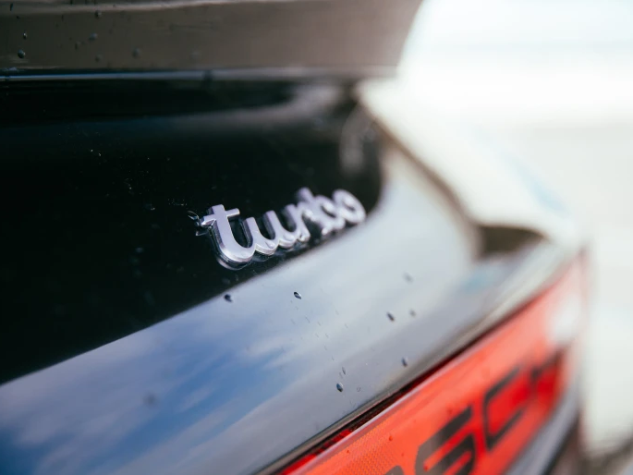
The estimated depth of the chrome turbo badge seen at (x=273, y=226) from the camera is 0.589 meters.
